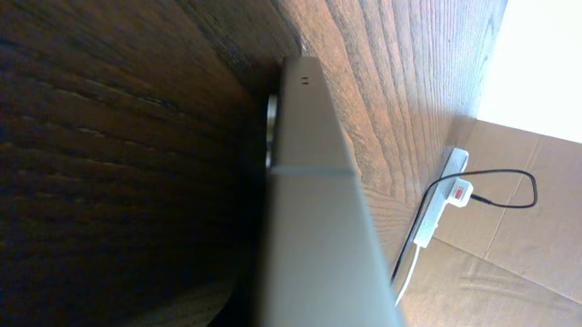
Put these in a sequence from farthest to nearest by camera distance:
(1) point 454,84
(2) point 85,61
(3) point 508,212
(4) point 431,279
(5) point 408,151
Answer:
(4) point 431,279, (3) point 508,212, (1) point 454,84, (5) point 408,151, (2) point 85,61

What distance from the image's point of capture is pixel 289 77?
6.9cm

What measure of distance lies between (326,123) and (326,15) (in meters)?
0.037

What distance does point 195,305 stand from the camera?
0.078 metres

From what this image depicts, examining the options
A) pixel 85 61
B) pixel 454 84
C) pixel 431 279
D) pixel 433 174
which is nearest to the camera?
pixel 85 61

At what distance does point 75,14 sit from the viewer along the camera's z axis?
0.037 metres

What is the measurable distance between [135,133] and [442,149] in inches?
18.26

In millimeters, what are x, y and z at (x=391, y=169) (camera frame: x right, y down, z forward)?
(70, 4, 210)

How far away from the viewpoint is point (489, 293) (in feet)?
2.829

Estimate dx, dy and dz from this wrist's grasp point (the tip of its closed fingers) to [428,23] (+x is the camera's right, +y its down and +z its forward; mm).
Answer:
(74, -110, 63)

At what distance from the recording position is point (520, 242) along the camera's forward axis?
0.846 m

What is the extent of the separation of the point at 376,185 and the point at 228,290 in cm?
12.8

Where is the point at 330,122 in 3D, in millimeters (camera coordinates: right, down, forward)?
(8, -9, 62)

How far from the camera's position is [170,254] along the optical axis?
0.064 metres

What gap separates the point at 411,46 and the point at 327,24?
0.086 m

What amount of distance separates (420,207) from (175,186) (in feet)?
1.602

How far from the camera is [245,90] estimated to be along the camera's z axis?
6.5 cm

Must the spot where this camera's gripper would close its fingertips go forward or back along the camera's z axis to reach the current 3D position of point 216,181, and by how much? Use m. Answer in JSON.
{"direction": "back", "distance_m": 0.027}

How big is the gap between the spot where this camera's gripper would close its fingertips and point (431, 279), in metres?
1.017

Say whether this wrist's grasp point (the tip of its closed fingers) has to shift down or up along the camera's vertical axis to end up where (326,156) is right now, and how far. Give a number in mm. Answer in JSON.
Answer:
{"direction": "up", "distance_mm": 35}

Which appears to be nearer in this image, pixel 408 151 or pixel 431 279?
pixel 408 151

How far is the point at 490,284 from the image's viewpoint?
86.5 centimetres

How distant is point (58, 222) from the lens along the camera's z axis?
1.71 inches

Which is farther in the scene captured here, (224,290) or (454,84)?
(454,84)

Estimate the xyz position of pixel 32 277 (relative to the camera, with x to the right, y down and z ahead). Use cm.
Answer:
(-3.9, 1.7, 4.3)

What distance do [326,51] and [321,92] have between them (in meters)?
0.025
